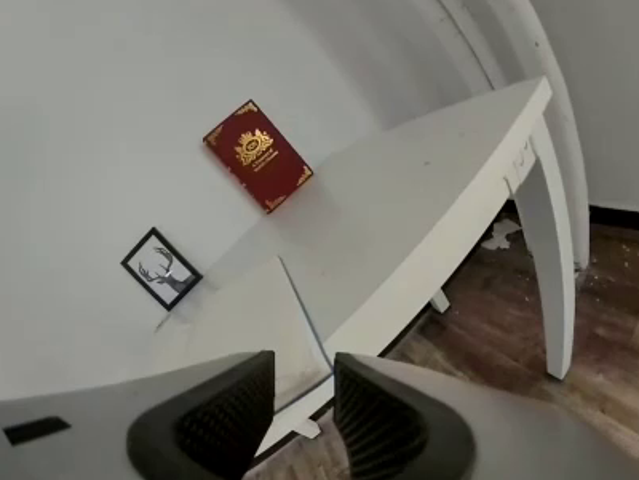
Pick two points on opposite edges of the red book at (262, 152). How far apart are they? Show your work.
Actual span ≈ 16.5 cm
Endpoints: (235, 176), (281, 136)
Span in pixels = √((281 − 235)² + (176 − 136)²) = 61 px
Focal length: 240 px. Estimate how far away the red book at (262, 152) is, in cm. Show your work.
Depth = focal length × actual span ÷ span in pixels = 240 × 16.5 ÷ 61 = 64.9 cm
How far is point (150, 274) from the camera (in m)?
0.62
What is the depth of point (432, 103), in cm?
77.2
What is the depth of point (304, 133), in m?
0.68
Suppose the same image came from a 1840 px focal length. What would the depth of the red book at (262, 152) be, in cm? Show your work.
Depth = focal length × actual span ÷ span in pixels = 1840 × 16.5 ÷ 61 = 497.7 cm
